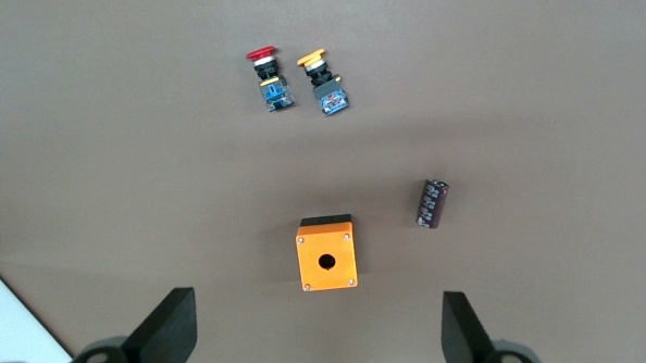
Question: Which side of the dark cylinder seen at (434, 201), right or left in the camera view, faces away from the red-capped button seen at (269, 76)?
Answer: right

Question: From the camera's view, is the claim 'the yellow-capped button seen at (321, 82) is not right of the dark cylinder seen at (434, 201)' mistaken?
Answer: no

